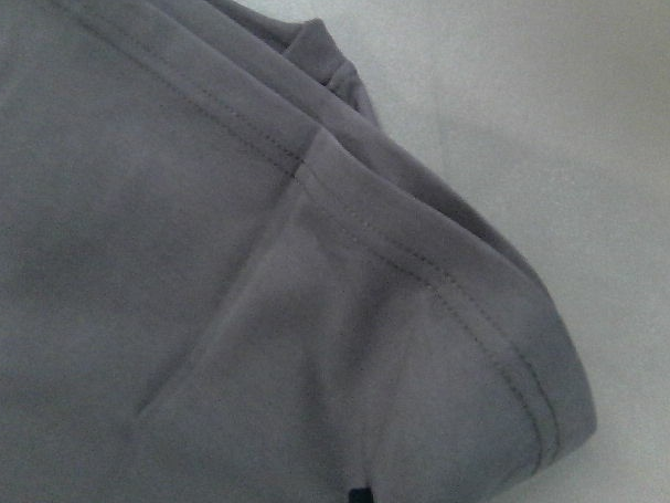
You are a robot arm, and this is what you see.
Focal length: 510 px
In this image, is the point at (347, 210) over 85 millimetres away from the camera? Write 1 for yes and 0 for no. 1
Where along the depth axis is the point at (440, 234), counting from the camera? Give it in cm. Roughly 16.8 centimetres.
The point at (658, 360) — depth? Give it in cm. 17.2 centimetres.
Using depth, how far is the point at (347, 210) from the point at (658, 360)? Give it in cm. That's roughly 11.7 centimetres.
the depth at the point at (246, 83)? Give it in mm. The camera is 188 millimetres from the point at (246, 83).
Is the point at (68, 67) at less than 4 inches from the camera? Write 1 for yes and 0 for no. 0
